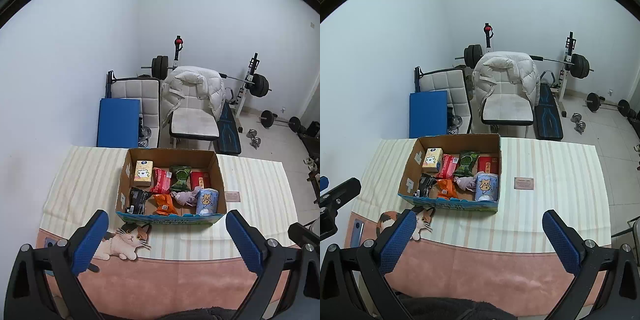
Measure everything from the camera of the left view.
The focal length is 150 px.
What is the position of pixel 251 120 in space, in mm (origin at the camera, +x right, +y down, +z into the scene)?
(1444, -647, 2038)

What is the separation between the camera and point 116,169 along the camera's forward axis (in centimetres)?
63.1

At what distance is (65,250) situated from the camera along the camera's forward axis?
0.062 meters

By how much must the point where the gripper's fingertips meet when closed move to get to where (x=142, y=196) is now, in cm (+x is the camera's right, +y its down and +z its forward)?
(-6.8, 8.9, 39.1)

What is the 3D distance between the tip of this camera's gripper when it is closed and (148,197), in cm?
42.4

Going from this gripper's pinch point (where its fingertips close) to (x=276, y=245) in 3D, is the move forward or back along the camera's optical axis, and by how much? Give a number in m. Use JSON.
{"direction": "back", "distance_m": 0.072}

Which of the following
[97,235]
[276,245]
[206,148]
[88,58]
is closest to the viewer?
[276,245]

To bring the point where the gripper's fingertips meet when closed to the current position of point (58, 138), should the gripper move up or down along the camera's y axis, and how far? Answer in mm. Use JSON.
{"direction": "up", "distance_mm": 146}

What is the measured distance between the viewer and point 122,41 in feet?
3.357

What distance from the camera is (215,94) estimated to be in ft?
4.009

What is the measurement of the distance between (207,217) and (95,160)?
532 mm

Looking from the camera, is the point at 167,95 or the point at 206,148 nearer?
the point at 167,95

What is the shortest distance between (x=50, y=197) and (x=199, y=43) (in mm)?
2159

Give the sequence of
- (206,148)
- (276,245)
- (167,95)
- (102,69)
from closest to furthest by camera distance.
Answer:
(276,245), (102,69), (167,95), (206,148)

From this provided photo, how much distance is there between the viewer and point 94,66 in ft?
2.486

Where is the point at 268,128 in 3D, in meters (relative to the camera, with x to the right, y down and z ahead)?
(1.748, -0.544, 1.967)

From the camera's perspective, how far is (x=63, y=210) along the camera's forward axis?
1.658 feet

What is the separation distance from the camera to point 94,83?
2.680 ft

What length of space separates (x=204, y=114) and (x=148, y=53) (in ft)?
3.914

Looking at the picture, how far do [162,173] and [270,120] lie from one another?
86.28 inches

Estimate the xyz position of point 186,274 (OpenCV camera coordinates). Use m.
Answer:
(0.084, 0.369, 0.383)

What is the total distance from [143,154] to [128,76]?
121.2cm

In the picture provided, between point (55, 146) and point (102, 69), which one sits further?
point (102, 69)

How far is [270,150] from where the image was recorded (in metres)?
1.671

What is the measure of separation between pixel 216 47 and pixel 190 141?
1.344 meters

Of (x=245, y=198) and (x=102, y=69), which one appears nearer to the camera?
(x=245, y=198)

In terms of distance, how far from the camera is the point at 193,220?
0.435 m
